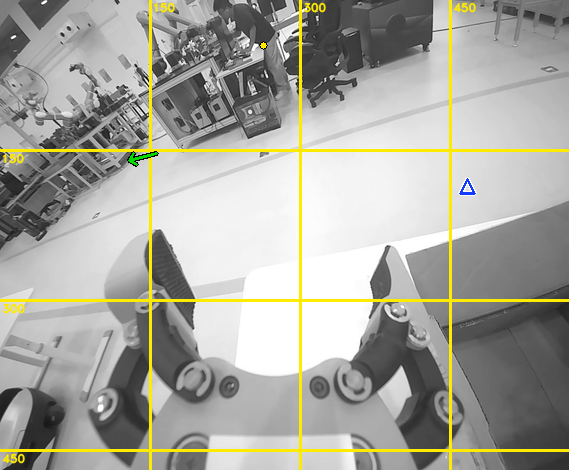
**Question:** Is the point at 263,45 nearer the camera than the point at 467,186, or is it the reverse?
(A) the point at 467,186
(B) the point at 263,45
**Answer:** (A) the point at 467,186

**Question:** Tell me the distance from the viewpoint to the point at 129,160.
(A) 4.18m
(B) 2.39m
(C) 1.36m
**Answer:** (A) 4.18m

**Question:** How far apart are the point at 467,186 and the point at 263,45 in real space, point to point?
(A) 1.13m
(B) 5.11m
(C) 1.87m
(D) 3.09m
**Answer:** (D) 3.09m

